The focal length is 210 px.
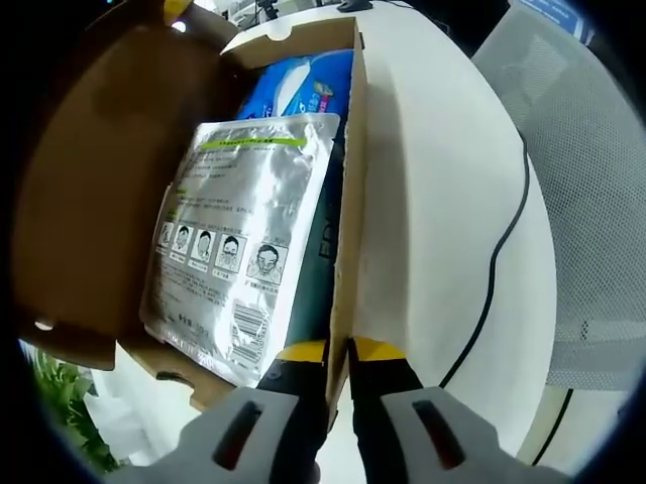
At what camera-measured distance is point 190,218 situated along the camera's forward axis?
10.8 cm

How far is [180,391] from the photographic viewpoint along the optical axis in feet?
0.504

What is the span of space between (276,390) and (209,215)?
96 millimetres

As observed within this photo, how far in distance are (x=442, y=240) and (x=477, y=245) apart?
0.096 feet

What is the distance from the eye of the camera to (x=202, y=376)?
0.080 metres

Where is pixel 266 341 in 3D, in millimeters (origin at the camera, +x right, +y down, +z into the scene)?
(-31, 43, 86)

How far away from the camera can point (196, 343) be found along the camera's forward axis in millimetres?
90

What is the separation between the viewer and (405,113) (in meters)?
0.167

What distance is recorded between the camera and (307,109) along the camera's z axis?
113mm

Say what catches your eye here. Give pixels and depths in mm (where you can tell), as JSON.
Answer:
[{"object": "silver foil pouch", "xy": [237, 242], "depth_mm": 97}, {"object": "blue packet", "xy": [303, 86], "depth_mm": 120}, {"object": "white tabletop", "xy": [434, 192], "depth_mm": 146}, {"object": "black cable", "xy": [492, 281]}]

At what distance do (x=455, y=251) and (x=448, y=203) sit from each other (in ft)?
0.121

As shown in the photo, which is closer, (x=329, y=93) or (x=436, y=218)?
(x=329, y=93)

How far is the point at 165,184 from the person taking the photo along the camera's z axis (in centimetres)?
12.0

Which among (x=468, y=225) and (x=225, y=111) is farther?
(x=225, y=111)

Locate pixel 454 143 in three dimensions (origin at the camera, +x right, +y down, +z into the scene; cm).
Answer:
(10.5, -9.0, 15.1)

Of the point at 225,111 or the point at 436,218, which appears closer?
the point at 436,218

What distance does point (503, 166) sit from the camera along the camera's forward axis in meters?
0.137

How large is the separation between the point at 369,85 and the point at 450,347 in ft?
0.853
